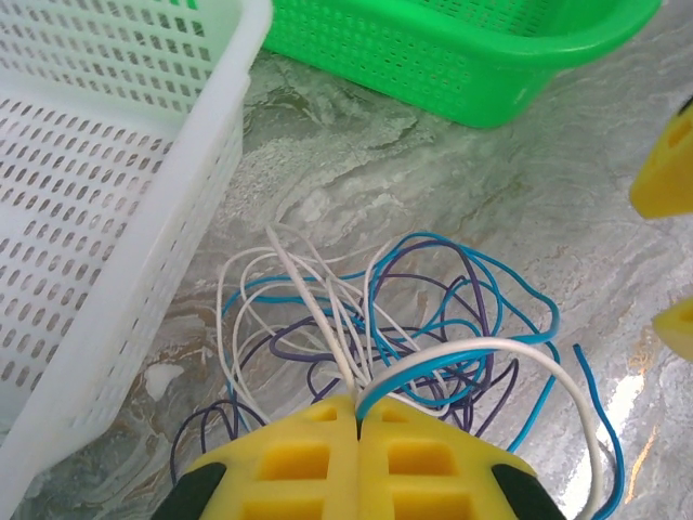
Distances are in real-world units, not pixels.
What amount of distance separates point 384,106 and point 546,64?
0.128m

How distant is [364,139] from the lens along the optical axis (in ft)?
0.930

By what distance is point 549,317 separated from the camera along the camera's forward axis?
0.235m

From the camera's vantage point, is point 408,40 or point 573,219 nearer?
point 408,40

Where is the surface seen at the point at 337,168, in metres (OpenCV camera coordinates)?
(-0.009, -0.060, 0.276)

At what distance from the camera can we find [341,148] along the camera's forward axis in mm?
281

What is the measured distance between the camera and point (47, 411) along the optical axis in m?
0.127

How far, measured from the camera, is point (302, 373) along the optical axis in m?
0.230

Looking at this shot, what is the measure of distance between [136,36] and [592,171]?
286 mm

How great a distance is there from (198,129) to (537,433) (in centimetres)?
21.3

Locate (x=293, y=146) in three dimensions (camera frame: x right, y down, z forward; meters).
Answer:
(-0.039, -0.076, 0.284)

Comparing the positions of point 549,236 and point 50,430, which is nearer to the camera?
point 50,430

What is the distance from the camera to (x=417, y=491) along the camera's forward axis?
5.8 centimetres

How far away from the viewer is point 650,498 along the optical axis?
20.1cm

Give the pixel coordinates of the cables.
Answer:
(412, 314)

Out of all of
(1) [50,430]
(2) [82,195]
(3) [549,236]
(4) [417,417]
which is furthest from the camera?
(2) [82,195]

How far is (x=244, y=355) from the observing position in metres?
0.235

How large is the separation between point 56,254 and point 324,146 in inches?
7.00
